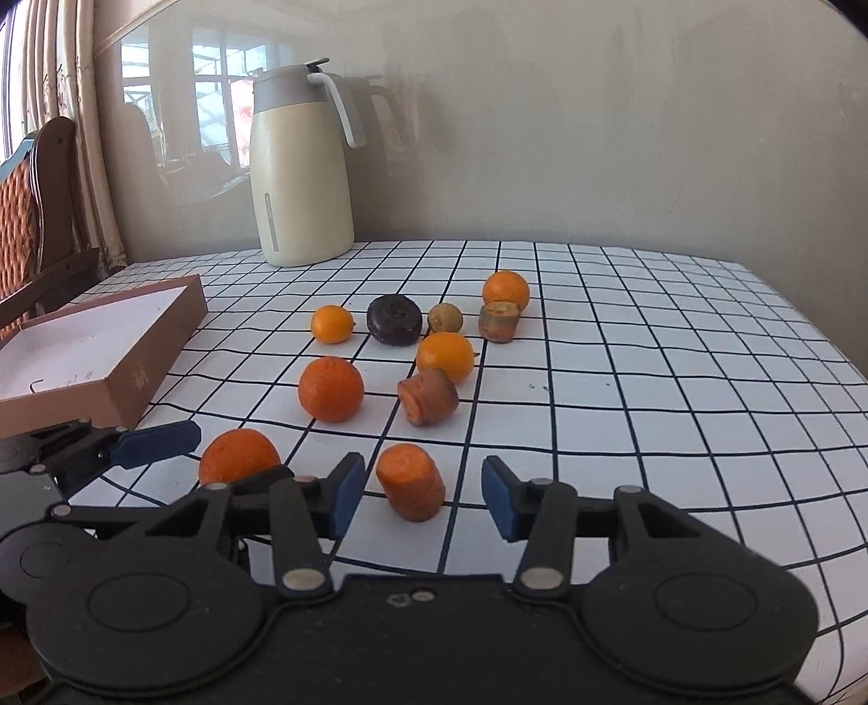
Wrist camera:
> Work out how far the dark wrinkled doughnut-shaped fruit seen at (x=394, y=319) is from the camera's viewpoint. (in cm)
about 30.1 cm
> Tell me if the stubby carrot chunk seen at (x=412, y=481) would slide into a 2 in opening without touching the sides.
yes
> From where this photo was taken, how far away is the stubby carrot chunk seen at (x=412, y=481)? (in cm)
about 16.7 cm
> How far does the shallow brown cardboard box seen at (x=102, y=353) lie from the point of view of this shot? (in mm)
about 341 mm
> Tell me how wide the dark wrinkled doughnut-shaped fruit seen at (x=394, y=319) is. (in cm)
about 4.3 cm
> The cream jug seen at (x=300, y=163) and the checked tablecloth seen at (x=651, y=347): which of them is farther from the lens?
the cream jug
